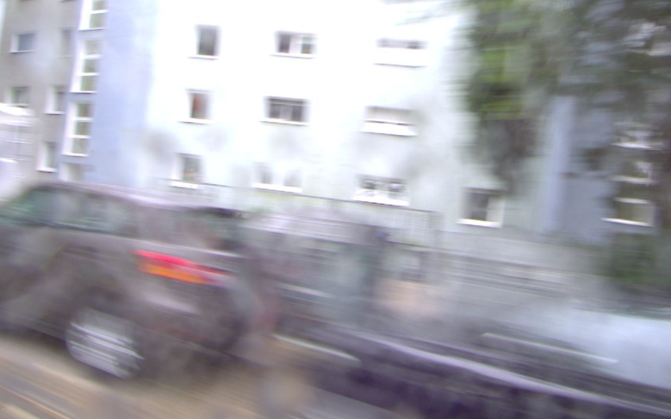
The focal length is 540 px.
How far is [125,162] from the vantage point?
77.2 ft

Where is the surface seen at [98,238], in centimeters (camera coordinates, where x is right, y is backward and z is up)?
(-232, -540, -28)

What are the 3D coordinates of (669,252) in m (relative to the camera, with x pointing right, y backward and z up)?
(7.22, -11.21, -0.88)

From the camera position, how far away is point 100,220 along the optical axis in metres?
5.41

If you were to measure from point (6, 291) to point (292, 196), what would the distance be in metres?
13.6

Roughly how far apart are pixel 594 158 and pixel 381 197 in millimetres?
8279

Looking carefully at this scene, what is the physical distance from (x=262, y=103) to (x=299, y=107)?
1605mm

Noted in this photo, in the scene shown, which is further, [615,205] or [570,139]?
[570,139]

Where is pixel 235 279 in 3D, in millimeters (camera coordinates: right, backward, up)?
(-867, -4712, -586)

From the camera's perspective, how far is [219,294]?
474 centimetres

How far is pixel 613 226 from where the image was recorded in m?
19.5

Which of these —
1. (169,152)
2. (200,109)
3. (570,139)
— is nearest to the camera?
(570,139)

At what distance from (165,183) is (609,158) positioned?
1761 centimetres

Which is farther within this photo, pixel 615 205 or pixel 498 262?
pixel 615 205

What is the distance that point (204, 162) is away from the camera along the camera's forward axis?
23.5 meters

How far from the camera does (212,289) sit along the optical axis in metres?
4.67

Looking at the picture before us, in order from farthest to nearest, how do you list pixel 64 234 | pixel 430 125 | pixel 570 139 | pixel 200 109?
pixel 200 109 > pixel 430 125 > pixel 570 139 > pixel 64 234

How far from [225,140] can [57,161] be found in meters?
8.19

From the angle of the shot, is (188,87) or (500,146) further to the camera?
(188,87)

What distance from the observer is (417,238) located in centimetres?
2132

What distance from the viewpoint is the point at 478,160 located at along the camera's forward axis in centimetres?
1228

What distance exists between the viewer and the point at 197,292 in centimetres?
443

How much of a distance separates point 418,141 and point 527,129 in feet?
25.0
